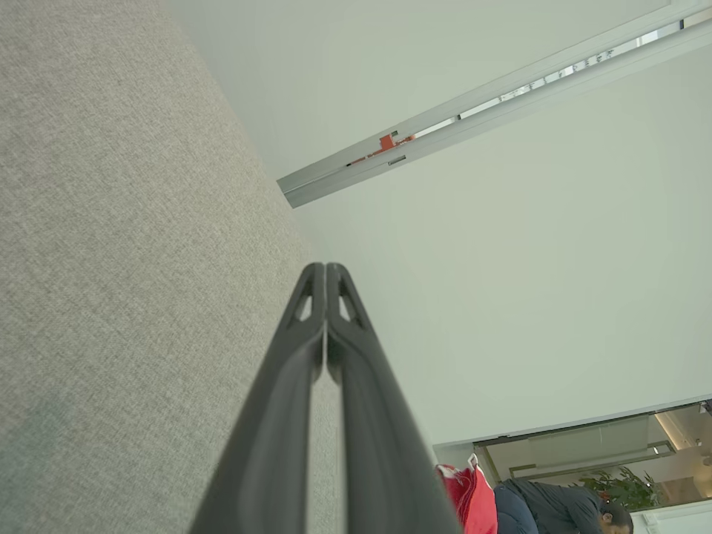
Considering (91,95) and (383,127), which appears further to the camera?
(383,127)

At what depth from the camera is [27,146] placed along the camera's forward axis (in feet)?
0.47

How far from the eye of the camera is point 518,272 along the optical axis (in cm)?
83.9

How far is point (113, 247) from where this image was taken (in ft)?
0.57

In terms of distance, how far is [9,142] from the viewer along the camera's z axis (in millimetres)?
136

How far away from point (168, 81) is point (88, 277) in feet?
0.62

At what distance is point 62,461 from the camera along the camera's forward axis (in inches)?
5.03

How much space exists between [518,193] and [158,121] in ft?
2.24

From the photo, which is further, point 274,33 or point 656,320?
point 656,320

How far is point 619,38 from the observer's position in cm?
59.0

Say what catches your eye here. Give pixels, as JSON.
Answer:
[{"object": "person", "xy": [551, 507]}]

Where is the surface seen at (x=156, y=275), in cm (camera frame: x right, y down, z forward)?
(-11.3, 0.5, 19.4)

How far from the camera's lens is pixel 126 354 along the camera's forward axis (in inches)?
6.46

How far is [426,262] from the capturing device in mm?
827

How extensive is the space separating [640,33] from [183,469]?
82.8 cm

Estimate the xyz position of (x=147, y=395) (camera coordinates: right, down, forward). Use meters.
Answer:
(-0.103, 0.064, 0.169)

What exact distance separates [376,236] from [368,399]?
0.74m

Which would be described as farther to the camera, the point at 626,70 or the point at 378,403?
the point at 626,70
